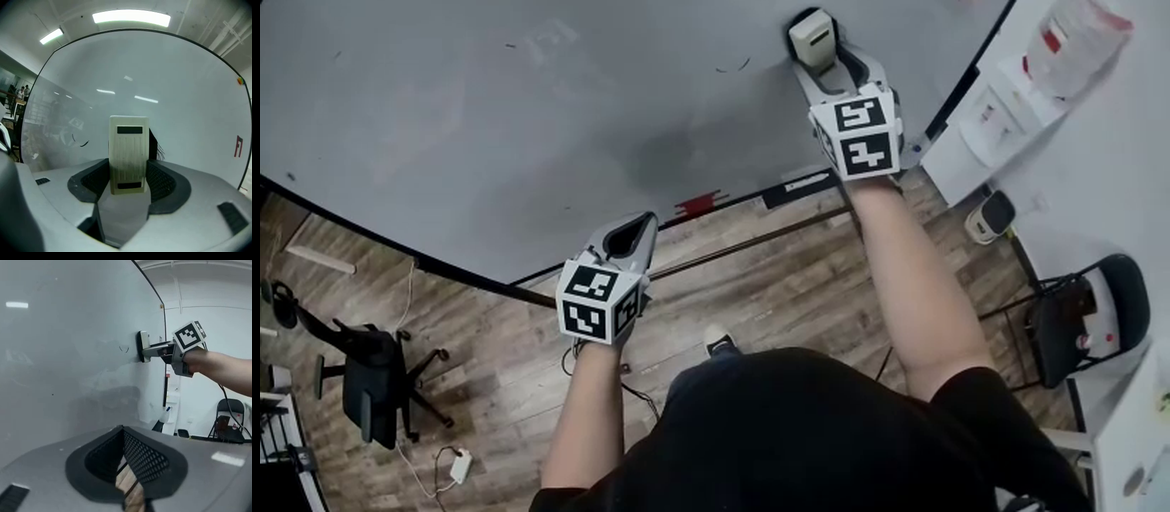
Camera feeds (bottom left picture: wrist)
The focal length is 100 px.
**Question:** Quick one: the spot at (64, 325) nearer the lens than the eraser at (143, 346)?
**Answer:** yes

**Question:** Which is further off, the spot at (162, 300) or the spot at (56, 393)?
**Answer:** It's the spot at (162, 300).

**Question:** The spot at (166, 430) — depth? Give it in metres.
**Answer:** 1.481 m or so.

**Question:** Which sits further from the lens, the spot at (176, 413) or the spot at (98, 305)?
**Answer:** The spot at (176, 413), it's more distant.

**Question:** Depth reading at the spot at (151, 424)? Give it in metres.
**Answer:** It's 0.630 m away.

